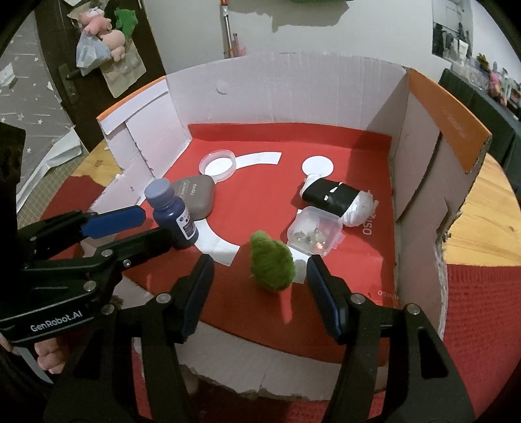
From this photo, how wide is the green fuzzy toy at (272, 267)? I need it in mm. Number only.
24
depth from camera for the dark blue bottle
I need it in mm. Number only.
134
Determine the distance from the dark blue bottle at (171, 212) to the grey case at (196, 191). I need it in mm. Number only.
47
